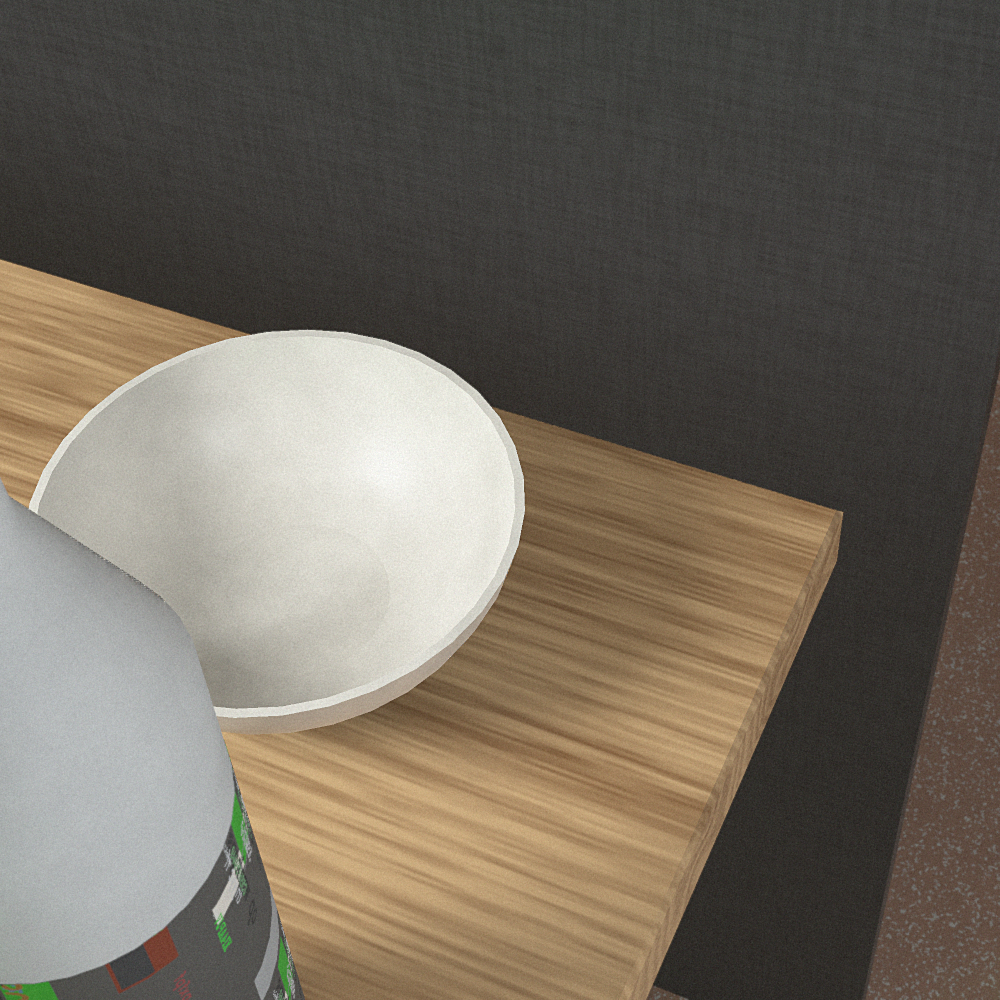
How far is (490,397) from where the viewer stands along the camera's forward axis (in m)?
1.036

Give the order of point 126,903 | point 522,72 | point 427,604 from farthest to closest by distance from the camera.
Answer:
point 522,72 → point 427,604 → point 126,903

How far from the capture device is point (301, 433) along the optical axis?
622mm

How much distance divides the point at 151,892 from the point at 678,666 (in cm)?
25.6

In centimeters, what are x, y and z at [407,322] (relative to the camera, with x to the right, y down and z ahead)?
(-5.1, -9.8, 102.0)

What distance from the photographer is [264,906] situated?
0.409 meters

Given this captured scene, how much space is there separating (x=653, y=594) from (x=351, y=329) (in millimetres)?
488

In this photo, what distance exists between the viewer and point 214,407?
24.25 inches

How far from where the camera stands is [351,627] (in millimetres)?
587

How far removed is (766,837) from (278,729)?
78.8 centimetres

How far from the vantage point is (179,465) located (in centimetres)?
61.4

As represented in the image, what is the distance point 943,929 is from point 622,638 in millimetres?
1040

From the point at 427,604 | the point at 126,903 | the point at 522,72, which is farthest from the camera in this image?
the point at 522,72

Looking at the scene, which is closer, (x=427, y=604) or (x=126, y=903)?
(x=126, y=903)

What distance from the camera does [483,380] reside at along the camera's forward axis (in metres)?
1.028

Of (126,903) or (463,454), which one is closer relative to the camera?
(126,903)

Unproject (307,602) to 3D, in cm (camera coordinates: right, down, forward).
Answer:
(-6.2, 3.3, 59.5)

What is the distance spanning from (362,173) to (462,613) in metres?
0.435

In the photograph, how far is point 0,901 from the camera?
1.085 ft

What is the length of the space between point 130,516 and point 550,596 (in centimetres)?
13.9

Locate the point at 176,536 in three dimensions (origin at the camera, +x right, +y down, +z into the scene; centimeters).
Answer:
(-10.6, 1.2, 60.9)

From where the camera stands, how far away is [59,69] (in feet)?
3.251

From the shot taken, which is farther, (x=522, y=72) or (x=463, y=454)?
(x=522, y=72)
